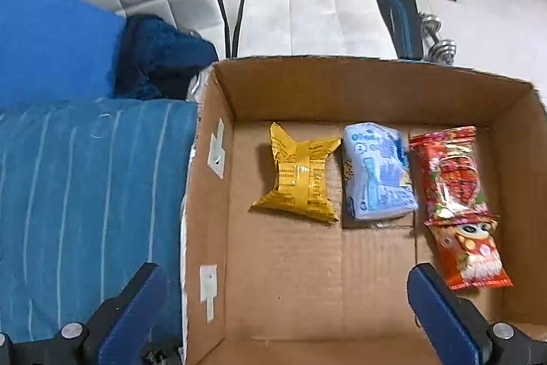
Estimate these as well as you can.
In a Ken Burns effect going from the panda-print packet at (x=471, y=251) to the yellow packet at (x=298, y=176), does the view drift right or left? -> left
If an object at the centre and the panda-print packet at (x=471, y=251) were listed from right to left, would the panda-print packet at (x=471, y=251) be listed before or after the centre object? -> before
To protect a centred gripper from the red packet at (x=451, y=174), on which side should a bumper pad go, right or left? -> right
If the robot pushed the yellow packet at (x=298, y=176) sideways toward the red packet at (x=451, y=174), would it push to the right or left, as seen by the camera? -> right
